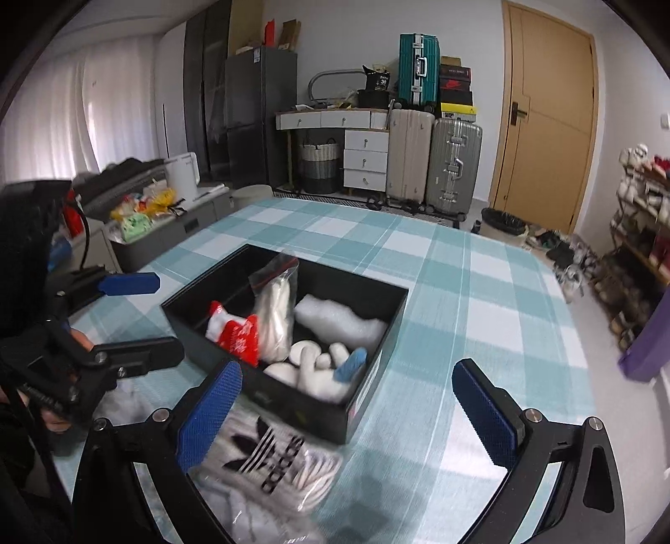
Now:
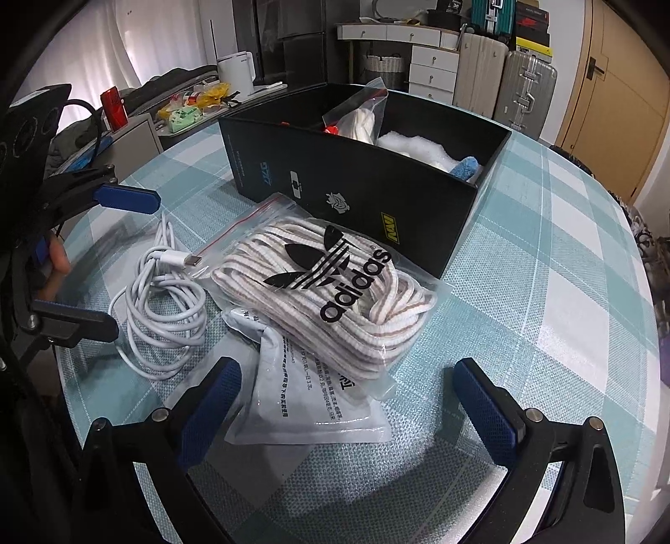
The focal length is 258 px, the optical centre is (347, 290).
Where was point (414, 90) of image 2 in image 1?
[348, 178]
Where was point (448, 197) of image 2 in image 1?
[331, 413]
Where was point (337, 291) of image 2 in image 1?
[270, 472]
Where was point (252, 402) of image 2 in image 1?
[233, 534]
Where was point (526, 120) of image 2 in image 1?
[457, 186]
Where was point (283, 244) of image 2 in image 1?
[230, 434]
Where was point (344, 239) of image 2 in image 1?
[270, 429]
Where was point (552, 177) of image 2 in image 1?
[472, 274]
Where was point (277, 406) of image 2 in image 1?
[248, 535]
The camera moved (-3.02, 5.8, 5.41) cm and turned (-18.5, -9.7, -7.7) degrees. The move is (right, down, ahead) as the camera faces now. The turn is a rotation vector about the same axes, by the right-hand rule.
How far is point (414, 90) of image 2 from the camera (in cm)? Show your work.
Same point in image 1: (348, 178)
Lens distortion: too large to triangulate
Depth by eye ≈ 142.0 cm
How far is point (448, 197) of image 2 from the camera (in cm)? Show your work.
Same point in image 1: (331, 413)
Lens distortion: too large to triangulate
Depth by eye ≈ 8.8 cm
